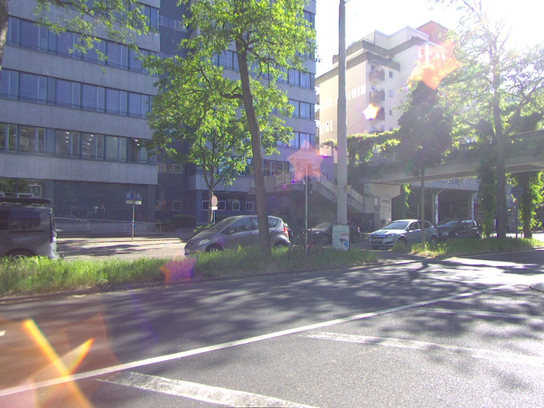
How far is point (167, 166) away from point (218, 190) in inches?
253

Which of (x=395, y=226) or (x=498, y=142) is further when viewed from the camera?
(x=498, y=142)

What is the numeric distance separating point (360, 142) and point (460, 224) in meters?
13.1

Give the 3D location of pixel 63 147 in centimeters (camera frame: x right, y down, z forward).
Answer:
(-1614, -425, 2534)

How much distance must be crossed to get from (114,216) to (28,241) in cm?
2028

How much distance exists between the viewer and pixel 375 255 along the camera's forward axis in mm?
11527

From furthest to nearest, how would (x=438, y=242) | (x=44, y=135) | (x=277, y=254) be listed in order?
1. (x=44, y=135)
2. (x=438, y=242)
3. (x=277, y=254)

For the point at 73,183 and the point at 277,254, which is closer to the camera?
the point at 277,254

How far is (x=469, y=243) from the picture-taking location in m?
15.8

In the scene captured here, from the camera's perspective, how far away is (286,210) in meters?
29.7

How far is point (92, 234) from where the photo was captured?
22.6m

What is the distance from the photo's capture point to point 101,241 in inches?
747

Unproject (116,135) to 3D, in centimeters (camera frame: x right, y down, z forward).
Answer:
(-1291, -545, 2739)

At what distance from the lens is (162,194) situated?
34.7 m

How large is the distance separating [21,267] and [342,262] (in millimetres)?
8317

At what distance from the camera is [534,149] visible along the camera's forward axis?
20.1 meters

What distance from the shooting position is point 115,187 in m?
27.3

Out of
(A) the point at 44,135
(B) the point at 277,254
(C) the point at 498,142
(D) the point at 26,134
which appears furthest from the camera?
(D) the point at 26,134

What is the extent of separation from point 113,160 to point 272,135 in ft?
46.0

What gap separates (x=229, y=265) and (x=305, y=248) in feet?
8.77

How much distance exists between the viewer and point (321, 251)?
1061cm

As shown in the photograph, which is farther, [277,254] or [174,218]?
[174,218]

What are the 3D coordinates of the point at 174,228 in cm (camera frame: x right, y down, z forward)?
(-871, 210, 2941)
